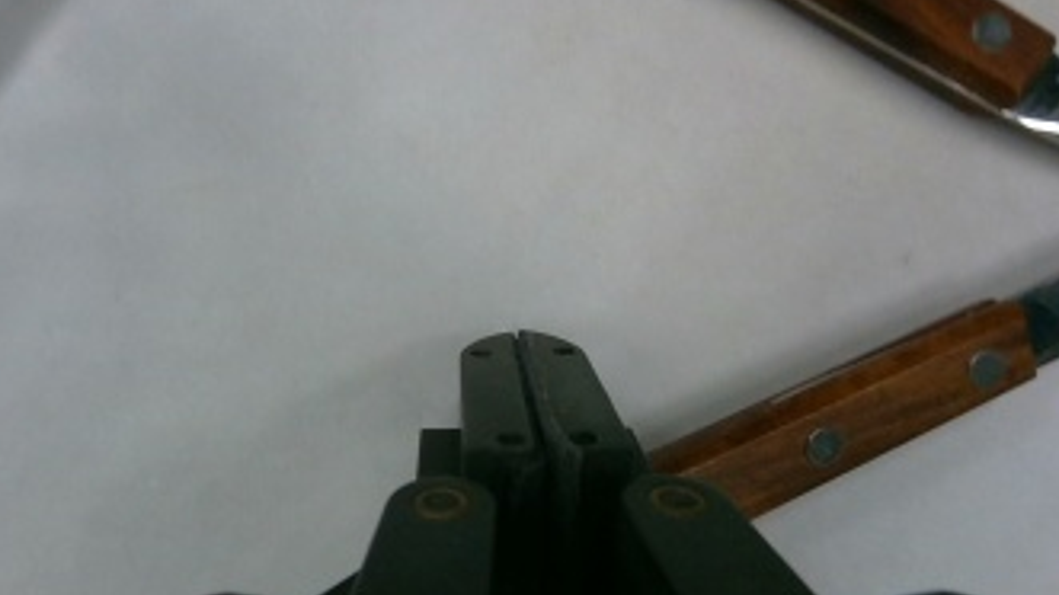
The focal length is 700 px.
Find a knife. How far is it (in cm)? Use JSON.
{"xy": [820, 430], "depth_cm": 10.0}
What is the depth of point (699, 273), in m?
0.111
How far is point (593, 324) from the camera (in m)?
0.110
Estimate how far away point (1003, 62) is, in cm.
10.3
